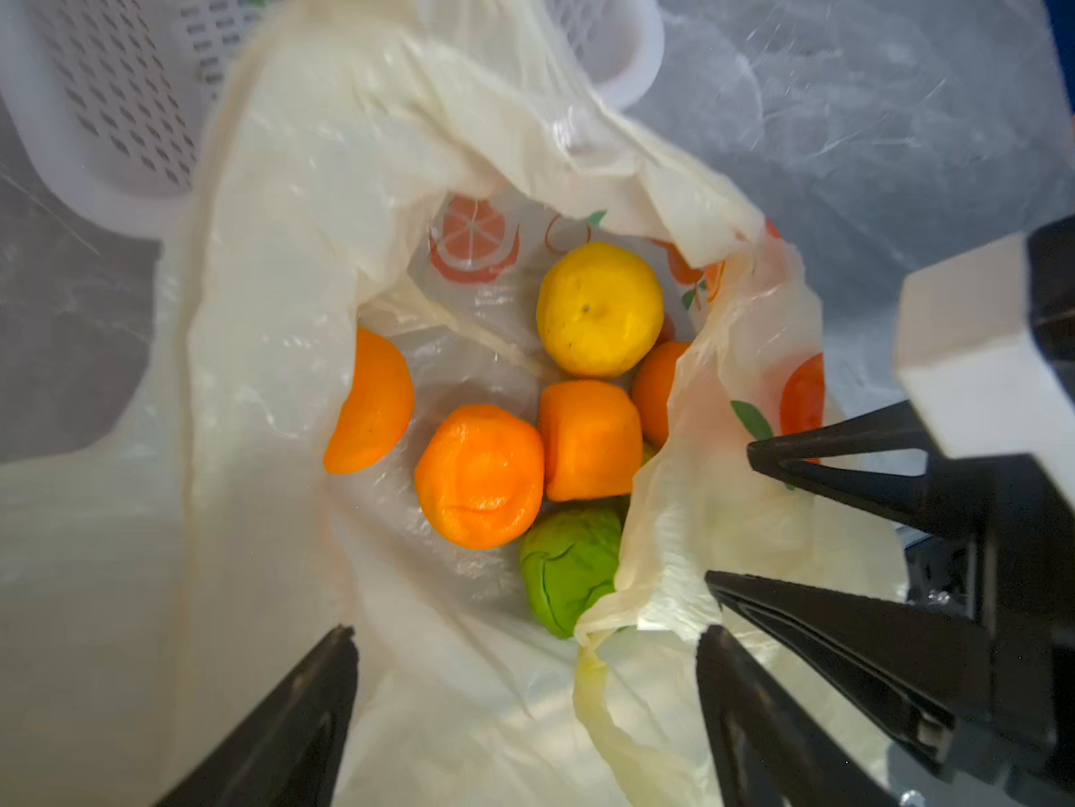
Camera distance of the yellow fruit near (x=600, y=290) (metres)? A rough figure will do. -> 0.24m
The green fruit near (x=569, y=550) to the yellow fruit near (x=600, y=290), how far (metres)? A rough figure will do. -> 0.13m
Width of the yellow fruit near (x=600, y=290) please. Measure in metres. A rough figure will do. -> 0.07m
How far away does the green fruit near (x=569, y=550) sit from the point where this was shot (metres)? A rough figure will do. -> 0.24m
